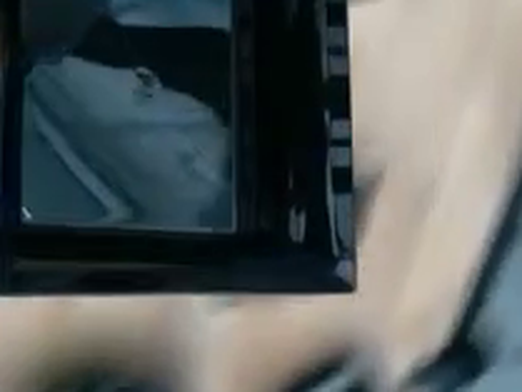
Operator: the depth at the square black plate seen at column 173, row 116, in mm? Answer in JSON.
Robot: {"result_mm": 123}
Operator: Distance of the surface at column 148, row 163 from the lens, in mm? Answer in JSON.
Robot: {"result_mm": 120}
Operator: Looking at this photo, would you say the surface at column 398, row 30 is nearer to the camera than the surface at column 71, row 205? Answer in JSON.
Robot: {"result": false}
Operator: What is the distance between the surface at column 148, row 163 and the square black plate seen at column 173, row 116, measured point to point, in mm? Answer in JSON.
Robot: {"result_mm": 9}
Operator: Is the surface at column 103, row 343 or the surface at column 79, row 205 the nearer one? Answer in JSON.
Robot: {"result": "surface at column 79, row 205"}
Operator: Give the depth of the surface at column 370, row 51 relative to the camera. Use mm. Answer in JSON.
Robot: {"result_mm": 330}
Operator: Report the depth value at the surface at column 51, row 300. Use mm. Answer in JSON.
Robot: {"result_mm": 335}
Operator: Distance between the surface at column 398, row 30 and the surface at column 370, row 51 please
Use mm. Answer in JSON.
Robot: {"result_mm": 13}
